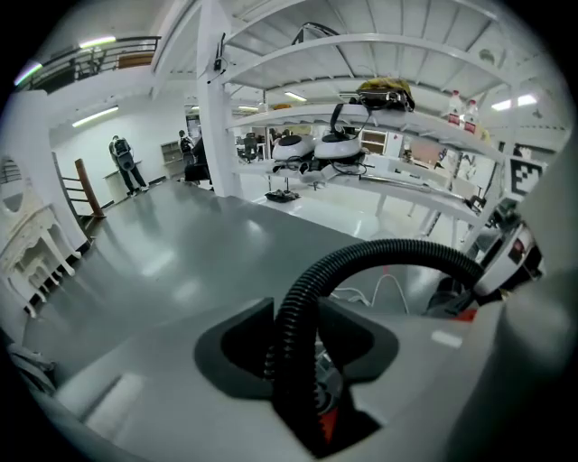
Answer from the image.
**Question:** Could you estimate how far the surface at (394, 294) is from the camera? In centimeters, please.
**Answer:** ~50.6 centimeters

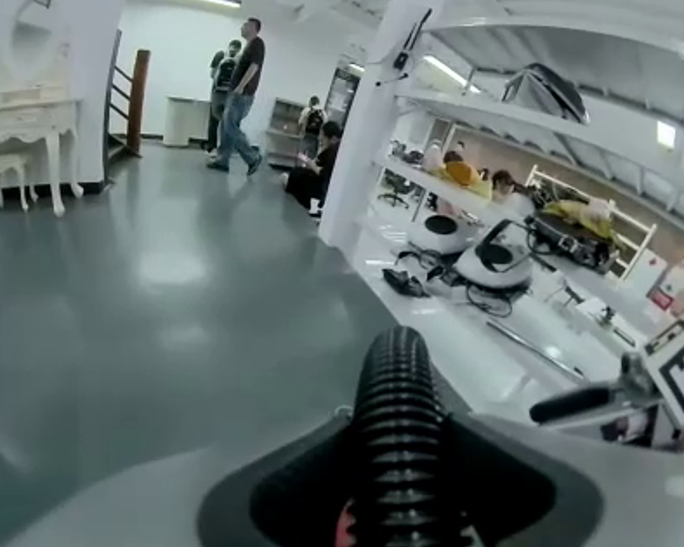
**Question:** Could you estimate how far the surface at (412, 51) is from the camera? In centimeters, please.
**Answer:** ~126.3 centimeters

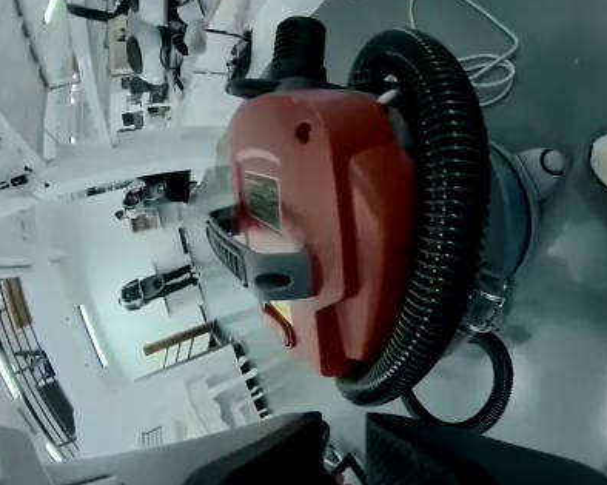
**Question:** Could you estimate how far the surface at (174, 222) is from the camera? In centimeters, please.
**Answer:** ~459.8 centimeters

